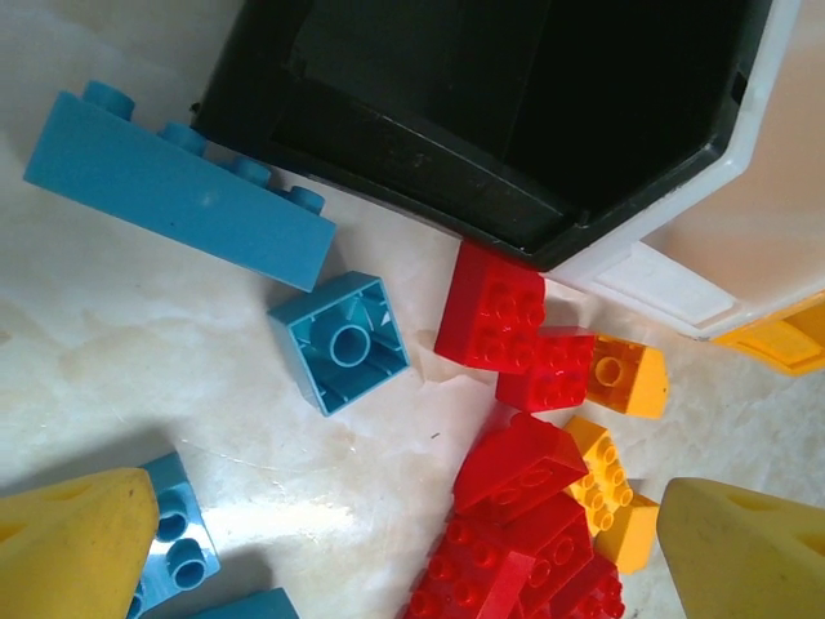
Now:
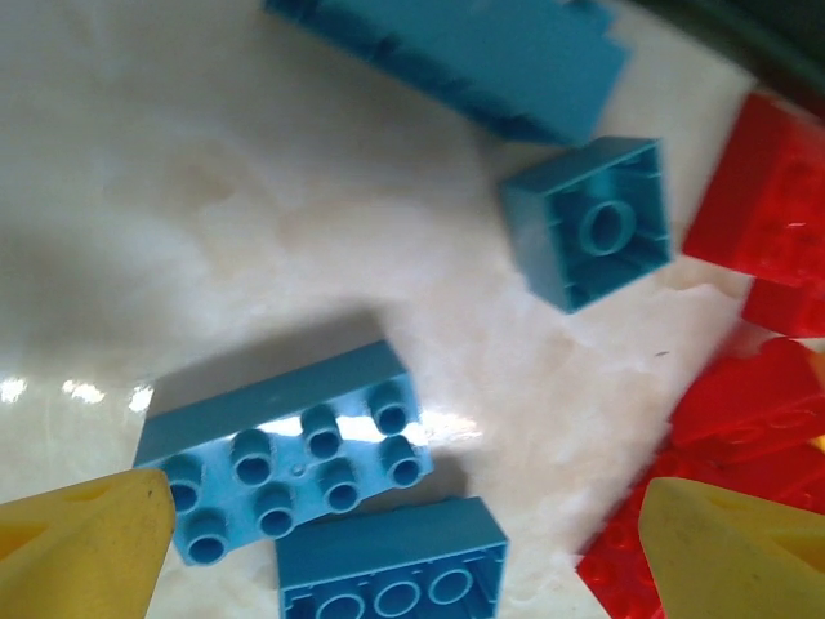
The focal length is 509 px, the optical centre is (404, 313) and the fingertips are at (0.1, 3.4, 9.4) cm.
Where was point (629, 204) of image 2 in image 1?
[363, 326]
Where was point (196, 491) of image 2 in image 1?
out of view
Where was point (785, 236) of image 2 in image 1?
[500, 338]
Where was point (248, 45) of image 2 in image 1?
[22, 216]
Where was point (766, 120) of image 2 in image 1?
[473, 256]
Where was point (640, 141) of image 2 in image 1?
[370, 277]
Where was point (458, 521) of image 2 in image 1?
[257, 614]
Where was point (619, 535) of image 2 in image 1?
[421, 603]
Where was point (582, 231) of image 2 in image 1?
[331, 349]
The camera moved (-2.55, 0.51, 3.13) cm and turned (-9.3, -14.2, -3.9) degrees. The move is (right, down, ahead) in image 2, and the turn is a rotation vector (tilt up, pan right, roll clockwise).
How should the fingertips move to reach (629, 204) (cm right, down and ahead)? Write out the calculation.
In image 1: (363, 326)
Lens distortion: small
Without the rotation = (363, 326) rotated by (9.3, 14.2, 3.9) degrees = (493, 244)
Shift in x = 493 - 629 = -136 px
Pixels from centre = 493 - 404 = 89 px
Depth = (focal length × move right - pixels from centre × move ahead) / shift = (509 × (-2.55) - 89 × 3.13) / (-136) = (-1297.95 - 278.57) / (-136) = -1576.52 / (-136) = 11.6 cm
Right of the camera = (x - centre x) × depth / focal length = (629 - 404) × 11.6 / 509 = 5.1 cm
Down from the camera = (y - centre y) × depth / focal length = (204 - 313) × 11.6 / 509 = -2.5 cm
From the fingertips = (right, down, depth) - fingertips = (5.1, -2.5, 11.6) - (0.1, 3.4, 9.4) = (5.0, -5.9, 2.2) cm
Between the fingers? no
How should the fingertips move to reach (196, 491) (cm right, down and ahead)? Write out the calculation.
In image 1: out of view, so can't triangulate
Depth by eye ≈ 10.9 cm
Right of the camera = (x - centre x) × depth / focal length = (196 - 404) × 10.9 / 509 = -4.5 cm
Down from the camera = (y - centre y) × depth / focal length = (491 - 313) × 10.9 / 509 = 3.8 cm
From the fingertips = (right, down, depth) - fingertips = (-4.5, 3.8, 10.9) - (0.1, 3.4, 9.4) = (-4.6, 0.4, 1.5) cm
Between the fingers? maybe
